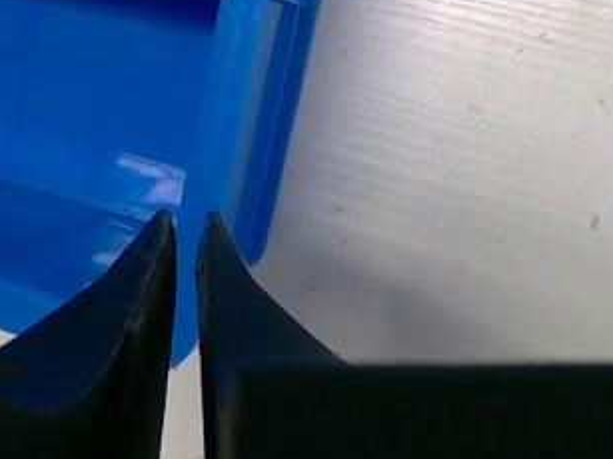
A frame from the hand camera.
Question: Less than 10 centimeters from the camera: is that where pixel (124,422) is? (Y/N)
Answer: Y.

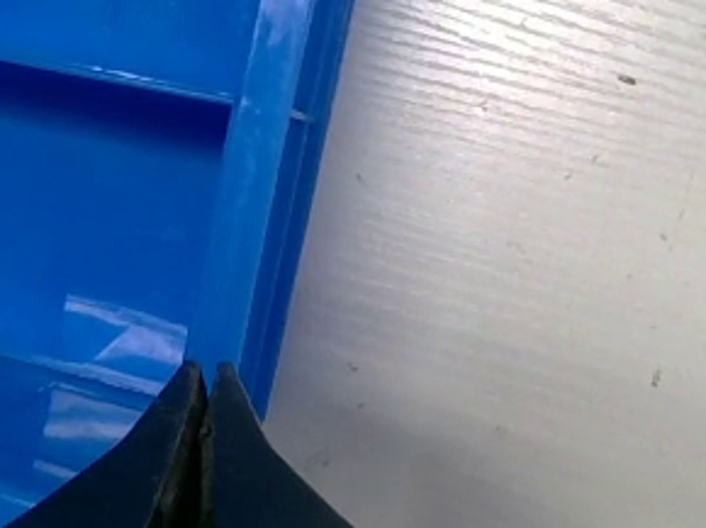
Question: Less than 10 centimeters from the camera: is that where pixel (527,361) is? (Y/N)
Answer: N.

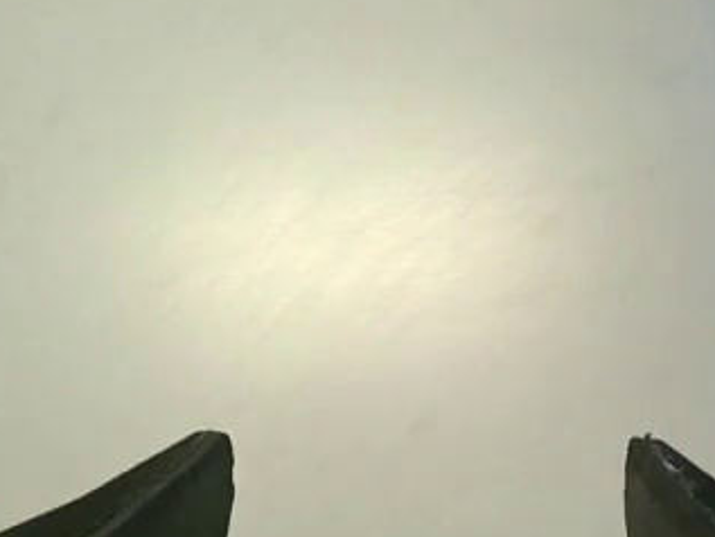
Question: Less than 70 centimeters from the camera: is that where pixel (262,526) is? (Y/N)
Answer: Y.

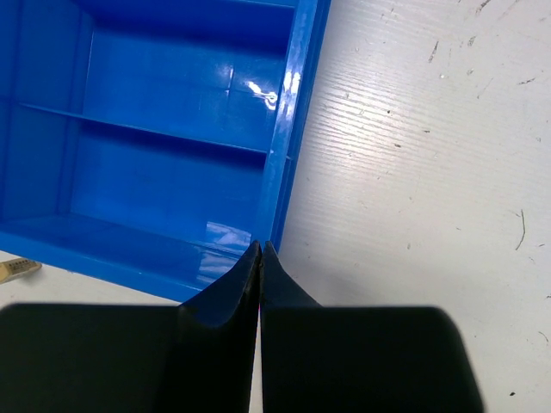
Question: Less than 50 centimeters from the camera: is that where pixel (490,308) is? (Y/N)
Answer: Y.

